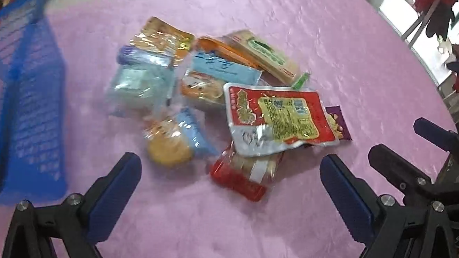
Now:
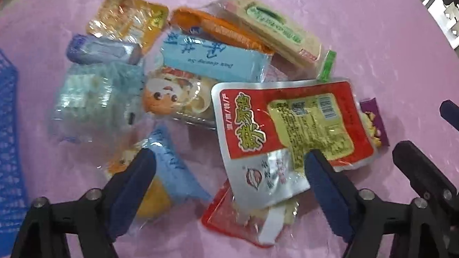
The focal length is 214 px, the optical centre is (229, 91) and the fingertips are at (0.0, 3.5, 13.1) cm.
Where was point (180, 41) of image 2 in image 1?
[204, 57]
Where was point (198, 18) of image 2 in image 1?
[216, 44]
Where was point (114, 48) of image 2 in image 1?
[156, 57]
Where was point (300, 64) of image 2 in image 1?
[281, 78]
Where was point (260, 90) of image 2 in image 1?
[254, 90]
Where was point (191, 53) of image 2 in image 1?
[211, 64]
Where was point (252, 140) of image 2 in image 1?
[247, 117]
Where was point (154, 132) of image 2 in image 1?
[183, 111]
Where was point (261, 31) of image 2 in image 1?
[256, 56]
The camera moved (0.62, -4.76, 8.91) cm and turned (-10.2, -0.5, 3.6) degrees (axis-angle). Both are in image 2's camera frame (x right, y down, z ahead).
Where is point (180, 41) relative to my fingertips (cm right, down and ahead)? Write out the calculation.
In image 1: (204, 57)
Lens distortion: small
With the camera's turn undone = (204, 57) rotated by (10.2, 0.5, -3.6) degrees = (201, 18)
Parallax in y = 18 - 41 = -23 px
Pixels from centre = 18 - 91 = -73 px
Depth = (focal length · move down - pixels from centre · move ahead) / parallax = (214 · (-4.76) - (-73) · 8.91) / (-23) = (-1018.64 - (-650.43)) / (-23) = -368.21 / (-23) = 16.0 cm
Right of the camera ≈ -3.8 cm
Down from the camera ≈ -3.9 cm
From the fingertips = (right, down, depth) - fingertips = (-3.8, -3.9, 16.0) - (0.0, 3.5, 13.1) = (-3.8, -7.4, 2.9) cm
Would the fingertips close on that exact spot? no
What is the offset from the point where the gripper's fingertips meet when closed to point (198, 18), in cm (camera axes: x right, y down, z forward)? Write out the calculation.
In image 1: (216, 44)
Lens distortion: small
With the camera's turn undone = (216, 44) rotated by (10.2, 0.5, -3.6) degrees = (213, 3)
Parallax in x = 213 - 198 = 15 px
Pixels from centre = 213 - 229 = -16 px
Depth = (focal length · move right - pixels from centre · move ahead) / parallax = (214 · 0.62 - (-16) · 8.91) / 15 = (132.68 - (-142.56)) / 15 = 275.24 / 15 = 18.3 cm
Right of the camera ≈ -2.7 cm
Down from the camera ≈ -6.6 cm
From the fingertips = (right, down, depth) - fingertips = (-2.7, -6.6, 18.3) - (0.0, 3.5, 13.1) = (-2.7, -10.1, 5.2) cm
Would the fingertips close on that exact spot? no
